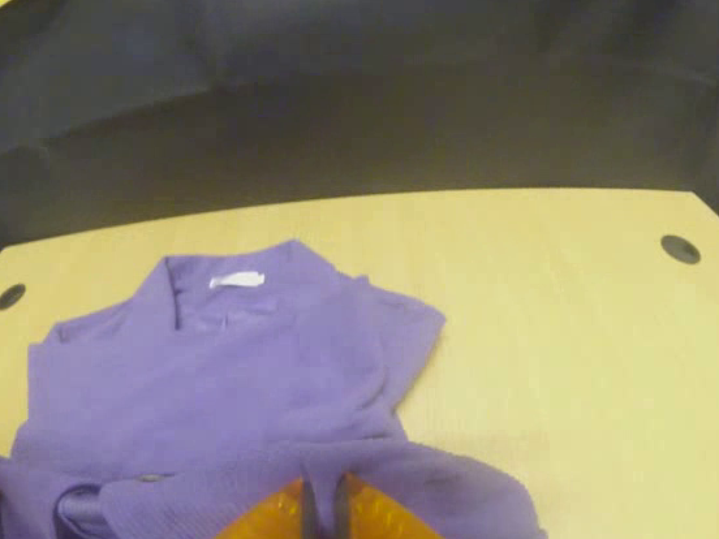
closest to cam between pixel (500, 422) and pixel (374, 208)? Answer: Pixel (500, 422).
How far is pixel (103, 255) from me, looking through this camera? Answer: The camera is 17.4 inches from pixel (103, 255).
Length of the straight line joining pixel (103, 255) and pixel (500, 422)? Answer: Straight line: 17.9 inches.
How much is the distance from pixel (532, 95) to pixel (374, 208)? Answer: Approximately 9.4 inches.
distance camera pixel (8, 404) Answer: About 10.0 inches from the camera.
Which of pixel (141, 77) or pixel (594, 448) is the shorter distance from the camera? Answer: Pixel (594, 448) is closest.
What's the as-the-crow-flies distance from pixel (141, 77) to pixel (594, 448)? Answer: Straight line: 21.7 inches.
